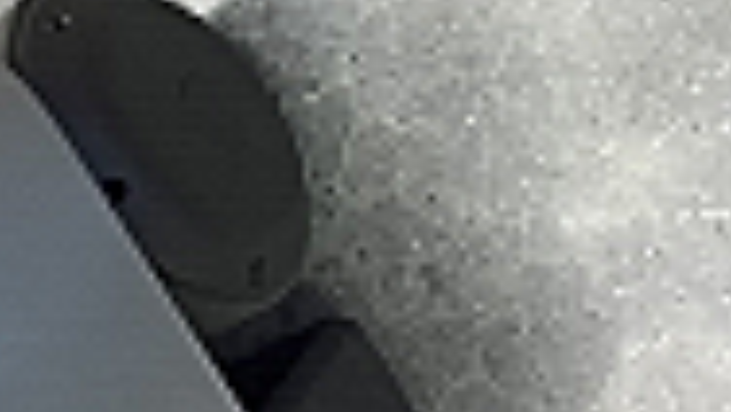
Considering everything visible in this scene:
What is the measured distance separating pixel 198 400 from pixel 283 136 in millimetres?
145

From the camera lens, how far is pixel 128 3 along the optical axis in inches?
10.02

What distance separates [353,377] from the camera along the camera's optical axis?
0.899ft

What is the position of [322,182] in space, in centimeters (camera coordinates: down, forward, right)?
(-1.1, 32.8, -1.9)

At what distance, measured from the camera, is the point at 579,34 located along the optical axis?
26.8 centimetres

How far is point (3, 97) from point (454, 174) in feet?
0.608

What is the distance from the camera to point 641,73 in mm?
264

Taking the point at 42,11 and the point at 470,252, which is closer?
the point at 42,11

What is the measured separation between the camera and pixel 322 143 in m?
0.322

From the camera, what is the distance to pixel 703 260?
10.89 inches

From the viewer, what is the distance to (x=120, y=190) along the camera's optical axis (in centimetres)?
21.7

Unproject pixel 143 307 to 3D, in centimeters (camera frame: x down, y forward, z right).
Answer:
(2.3, 16.6, -5.1)

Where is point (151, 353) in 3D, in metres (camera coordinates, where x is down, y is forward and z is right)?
(0.033, 0.163, -0.048)

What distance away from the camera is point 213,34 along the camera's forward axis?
0.936ft

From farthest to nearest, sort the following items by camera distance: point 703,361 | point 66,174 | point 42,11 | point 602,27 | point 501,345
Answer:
point 501,345
point 703,361
point 602,27
point 42,11
point 66,174

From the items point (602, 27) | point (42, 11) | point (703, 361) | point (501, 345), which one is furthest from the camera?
point (501, 345)

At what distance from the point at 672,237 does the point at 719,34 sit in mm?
81

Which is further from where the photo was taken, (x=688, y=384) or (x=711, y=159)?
(x=688, y=384)

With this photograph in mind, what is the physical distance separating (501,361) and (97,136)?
7.89 inches

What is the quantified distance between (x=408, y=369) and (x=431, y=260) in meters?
0.059

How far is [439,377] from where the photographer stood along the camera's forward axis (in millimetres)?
336

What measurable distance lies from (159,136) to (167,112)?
0.040 feet
